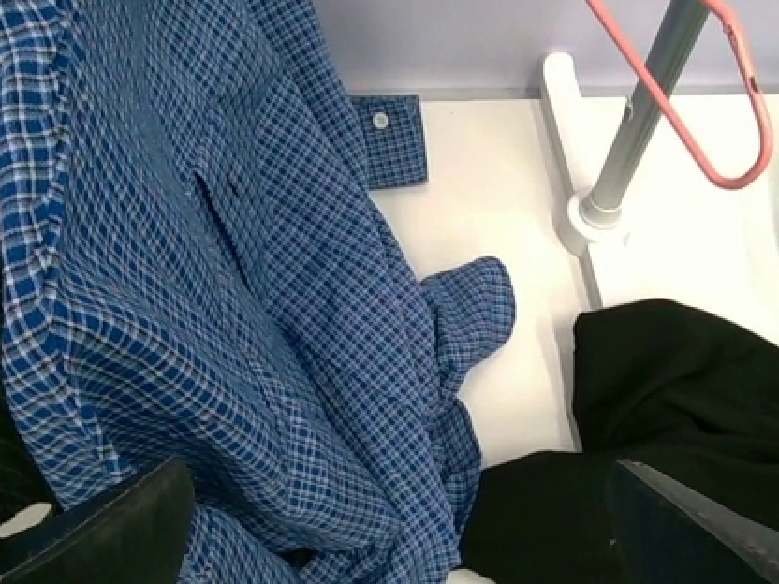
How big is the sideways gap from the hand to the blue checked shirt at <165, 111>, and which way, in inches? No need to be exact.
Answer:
4 inches to the left
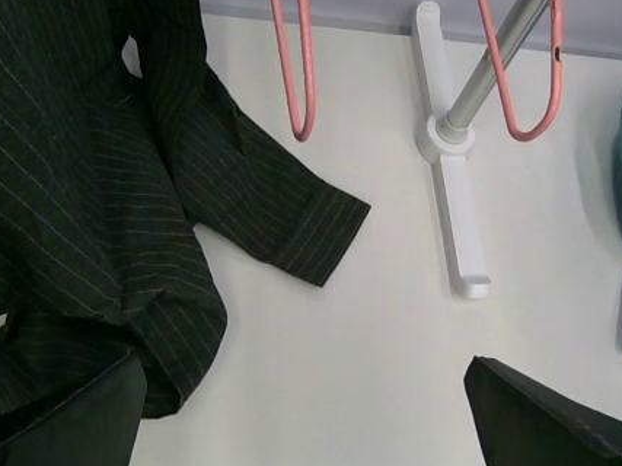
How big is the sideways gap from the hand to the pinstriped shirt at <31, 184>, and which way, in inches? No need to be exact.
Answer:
5 inches to the left
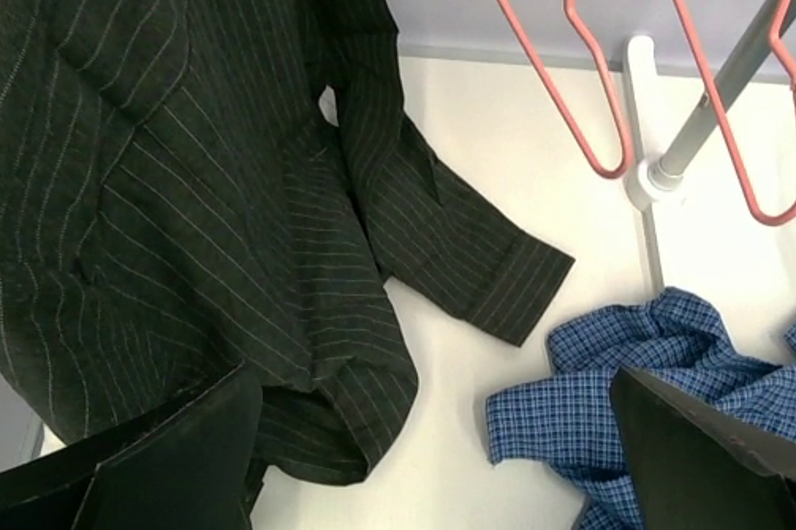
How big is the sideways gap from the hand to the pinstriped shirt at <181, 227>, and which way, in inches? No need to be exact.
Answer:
5 inches to the left
